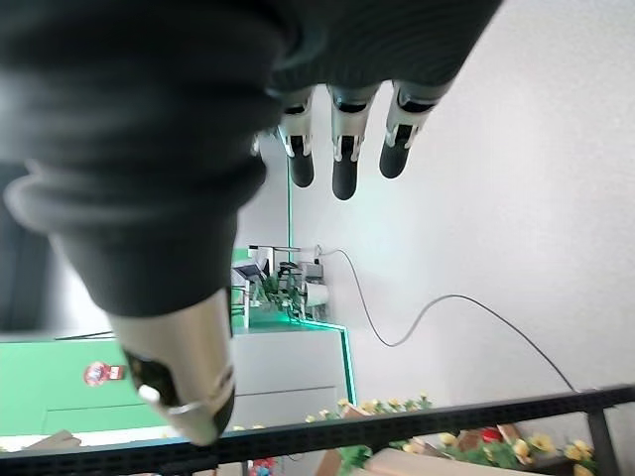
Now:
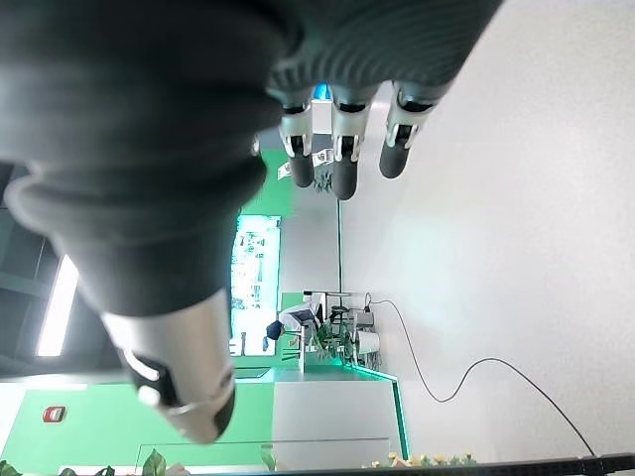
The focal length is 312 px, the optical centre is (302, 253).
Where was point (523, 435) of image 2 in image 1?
[483, 372]
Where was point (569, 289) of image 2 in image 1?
[554, 206]
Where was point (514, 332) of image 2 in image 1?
[480, 264]
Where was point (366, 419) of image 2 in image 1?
[313, 369]
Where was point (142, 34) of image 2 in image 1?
on the gripper
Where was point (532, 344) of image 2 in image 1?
[501, 274]
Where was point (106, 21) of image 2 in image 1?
on the gripper
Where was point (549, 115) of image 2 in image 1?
[546, 1]
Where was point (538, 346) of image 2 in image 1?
[508, 276]
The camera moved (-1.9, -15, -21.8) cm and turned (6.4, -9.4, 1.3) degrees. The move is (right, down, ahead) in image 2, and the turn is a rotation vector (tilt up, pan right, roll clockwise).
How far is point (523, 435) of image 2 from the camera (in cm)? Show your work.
Match in image 1: (483, 372)
Lens distortion: small
Corrected for the turn = (483, 372) rotated by (-6.4, 9.4, -1.3) degrees = (576, 427)
Disparity in x = 576 - 523 = 53 px
Pixels from centre = 576 - 302 = 274 px
Depth = (focal length * move right - pixels from centre * move ahead) / disparity = (312 * (-1.9) - 274 * (-21.8)) / 53 = (-592.8 - (-5973.2)) / 53 = 5380.4 / 53 = 101.5 cm
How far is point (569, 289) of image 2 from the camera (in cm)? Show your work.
Match in image 1: (554, 206)
Lens distortion: small
Corrected for the turn = (554, 206) rotated by (-6.4, 9.4, -1.3) degrees = (647, 229)
Disparity in x = 647 - 569 = 78 px
Pixels from centre = 647 - 302 = 345 px
Depth = (focal length * move right - pixels from centre * move ahead) / disparity = (312 * (-1.9) - 345 * (-21.8)) / 78 = (-592.8 - (-7521)) / 78 = 6928.2 / 78 = 88.8 cm
